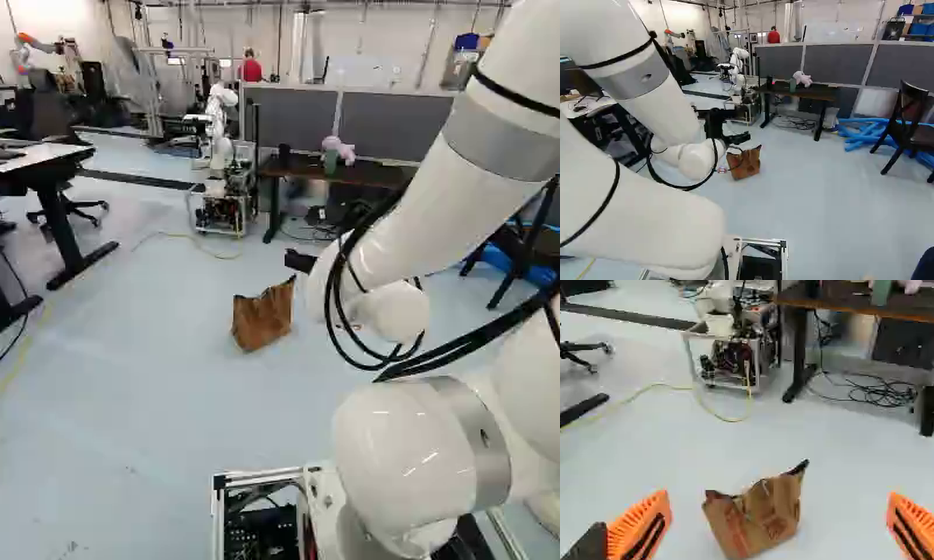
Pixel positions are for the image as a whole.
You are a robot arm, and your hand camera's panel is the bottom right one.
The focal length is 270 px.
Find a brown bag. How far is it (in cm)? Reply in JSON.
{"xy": [754, 513], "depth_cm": 90.1}
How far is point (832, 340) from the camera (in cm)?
199.2
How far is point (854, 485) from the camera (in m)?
1.249
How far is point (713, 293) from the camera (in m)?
1.509
